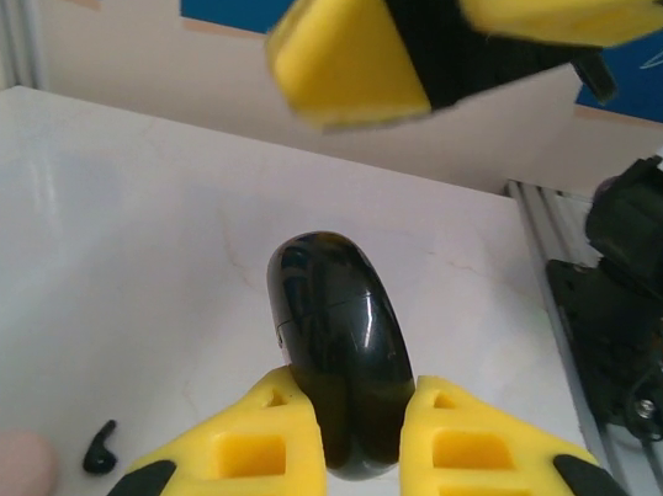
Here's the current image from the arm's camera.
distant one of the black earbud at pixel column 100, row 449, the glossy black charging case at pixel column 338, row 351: The black earbud
